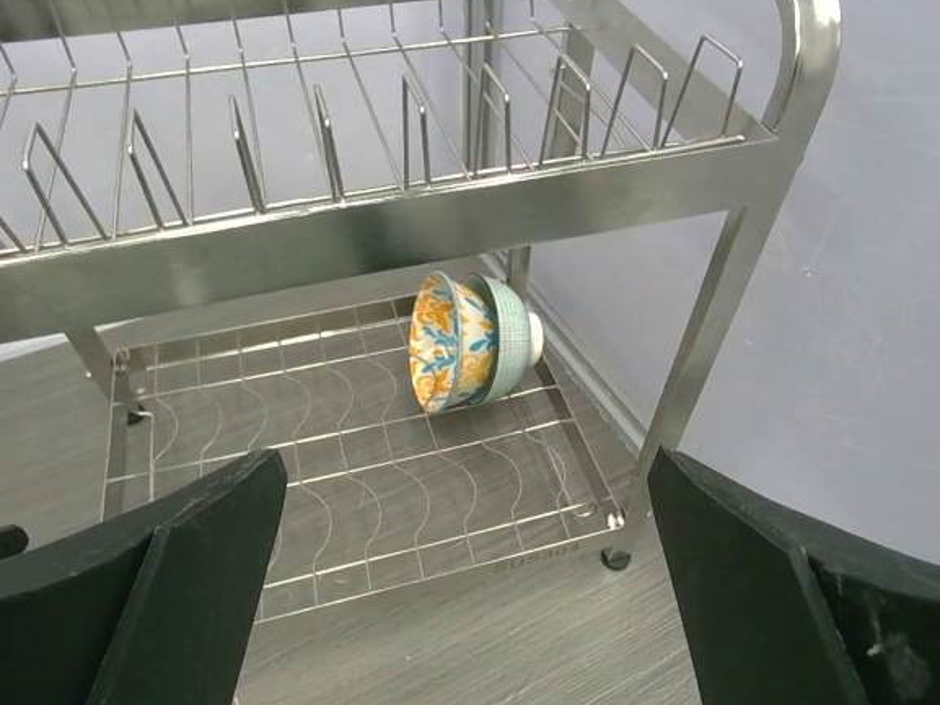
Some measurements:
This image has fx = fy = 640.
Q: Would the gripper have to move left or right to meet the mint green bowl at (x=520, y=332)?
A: right
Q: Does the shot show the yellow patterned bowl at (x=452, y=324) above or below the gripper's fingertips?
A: above
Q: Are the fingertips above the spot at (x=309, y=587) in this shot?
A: yes
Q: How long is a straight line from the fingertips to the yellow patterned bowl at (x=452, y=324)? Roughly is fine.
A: 44cm
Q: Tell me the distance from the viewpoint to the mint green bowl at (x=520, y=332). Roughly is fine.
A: 53cm
